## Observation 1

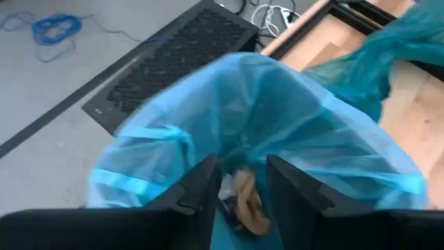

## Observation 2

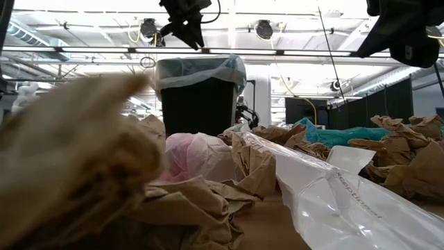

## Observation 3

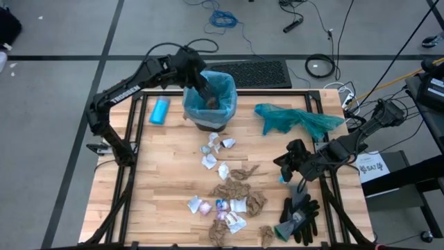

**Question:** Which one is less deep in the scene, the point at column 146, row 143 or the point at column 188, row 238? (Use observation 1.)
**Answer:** point at column 188, row 238

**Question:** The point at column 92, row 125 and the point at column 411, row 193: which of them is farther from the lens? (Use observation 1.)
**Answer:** point at column 92, row 125

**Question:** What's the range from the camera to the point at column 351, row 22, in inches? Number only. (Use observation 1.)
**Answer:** 21.3

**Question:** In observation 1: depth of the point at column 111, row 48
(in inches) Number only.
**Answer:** 60.7

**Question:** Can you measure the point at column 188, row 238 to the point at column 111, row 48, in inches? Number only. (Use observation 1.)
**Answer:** 69.7

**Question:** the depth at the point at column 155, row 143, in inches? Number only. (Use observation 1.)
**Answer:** 7.1

